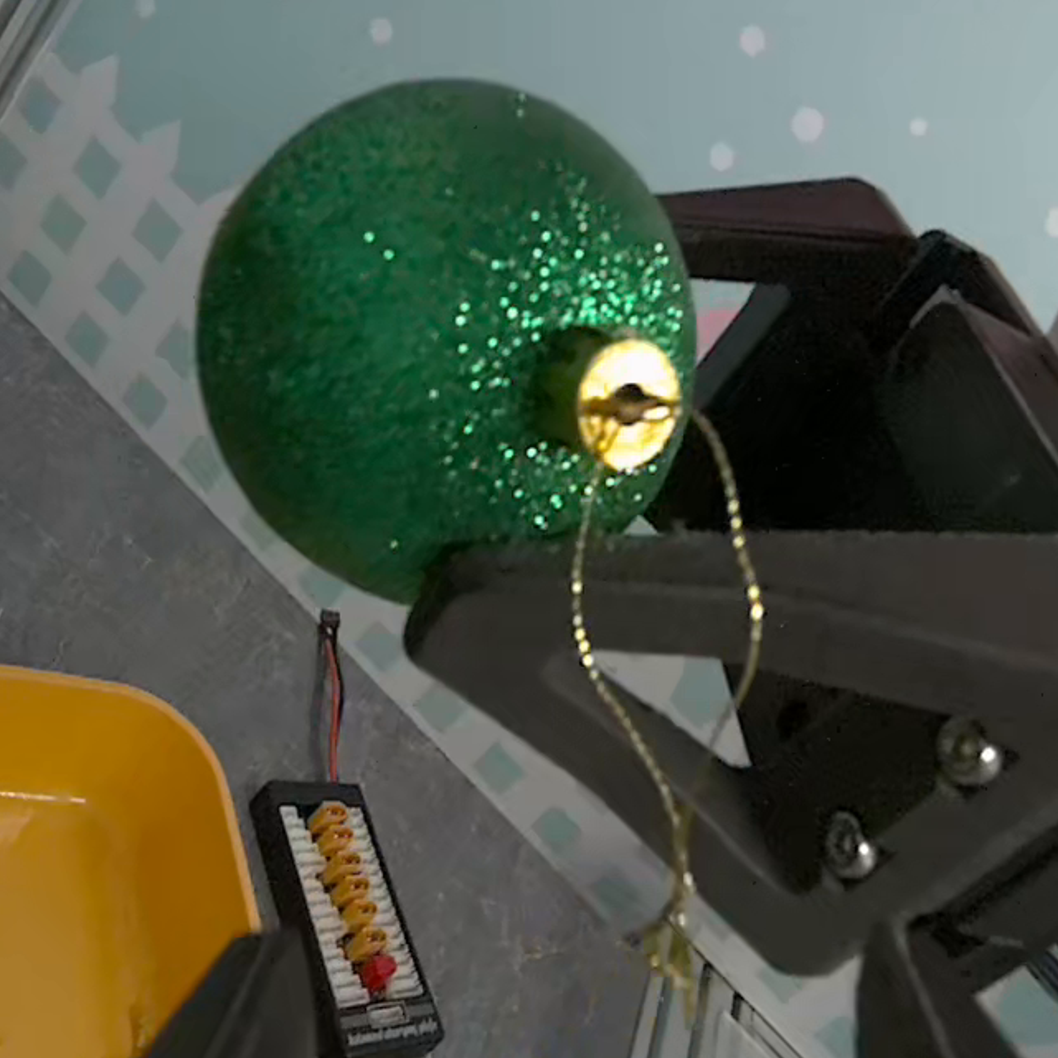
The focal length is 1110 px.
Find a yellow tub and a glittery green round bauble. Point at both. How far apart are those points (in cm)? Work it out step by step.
Yellow tub: at (28, 892), depth ≈ 48.7 cm
Glittery green round bauble: at (446, 231), depth ≈ 10.9 cm
Difference in the image plane ≈ 30.2 cm
Depth difference = 48.7 − 10.9 = 37.8 cm
Distance = √(difference in the image plane² + depth difference²) = √(30.2² + 37.8²) = 48.4 cm
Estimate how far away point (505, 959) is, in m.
0.679
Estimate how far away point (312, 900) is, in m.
0.580
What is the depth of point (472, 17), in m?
0.695
